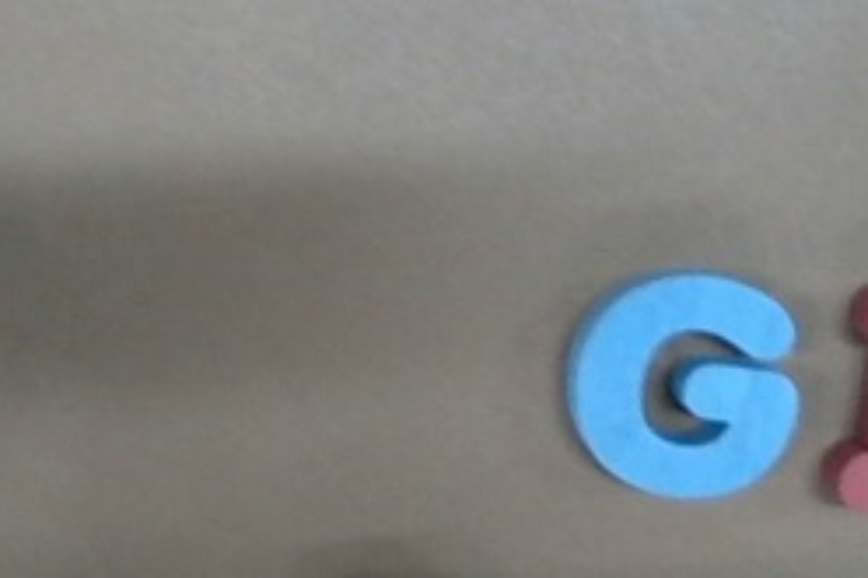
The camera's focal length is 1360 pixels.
1. Estimate the blue letter seen at 743,404's real width, not how big it looks in the image. [inches]
Looks like 1.2 inches.
